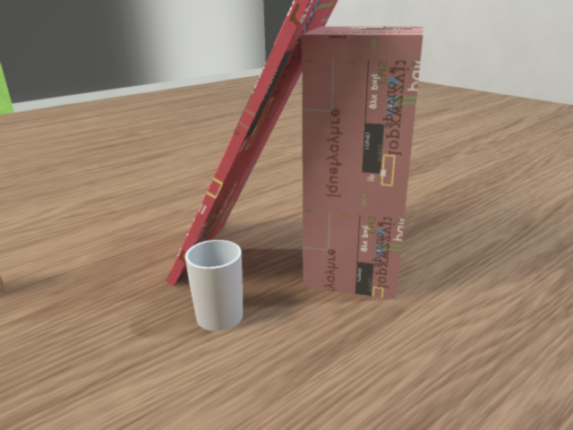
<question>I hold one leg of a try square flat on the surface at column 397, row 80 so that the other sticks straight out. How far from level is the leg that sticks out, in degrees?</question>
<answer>~0°.</answer>
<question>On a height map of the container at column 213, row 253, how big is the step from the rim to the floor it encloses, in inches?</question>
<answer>~1.6 inches.</answer>
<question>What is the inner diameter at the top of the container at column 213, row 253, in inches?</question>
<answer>~1.2 inches.</answer>
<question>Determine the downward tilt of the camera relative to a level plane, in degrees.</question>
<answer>~26°.</answer>
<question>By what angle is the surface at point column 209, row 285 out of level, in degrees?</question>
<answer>~88°.</answer>
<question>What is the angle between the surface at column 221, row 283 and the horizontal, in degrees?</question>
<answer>~88°.</answer>
